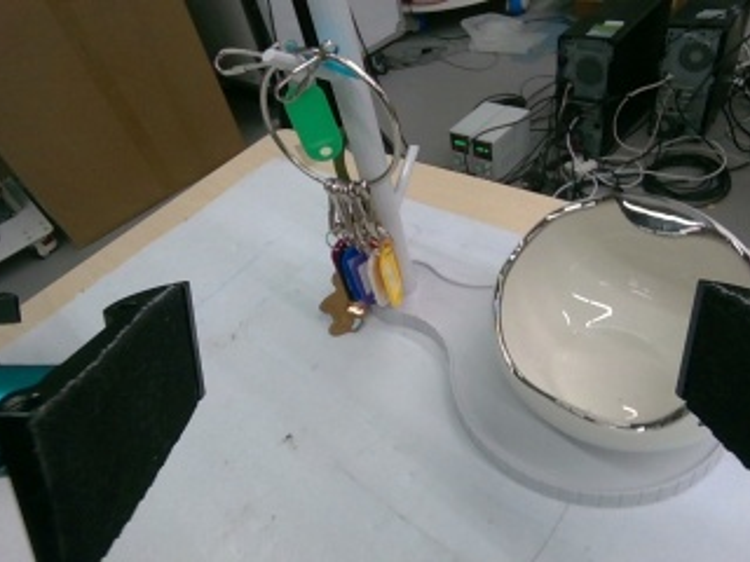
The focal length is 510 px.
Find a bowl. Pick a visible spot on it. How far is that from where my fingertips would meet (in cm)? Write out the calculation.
Where the fingertips would meet: pixel (424, 319), depth ≈ 11.2 cm
Bowl: pixel (605, 265), depth ≈ 30.3 cm
Ahead = object depth − fingertip depth = 30.3 − 11.2 = 19.1 cm
Right of the fingertips ≈ 12.4 cm
Down from the fingertips ≈ -1.8 cm
Total distance = √(ahead² + right² + down²) = √(19.1² + 12.4² + (-1.8)²) = 22.8 cm
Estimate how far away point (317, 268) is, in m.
0.456
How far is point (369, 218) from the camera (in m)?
0.324
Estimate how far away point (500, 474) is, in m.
0.293
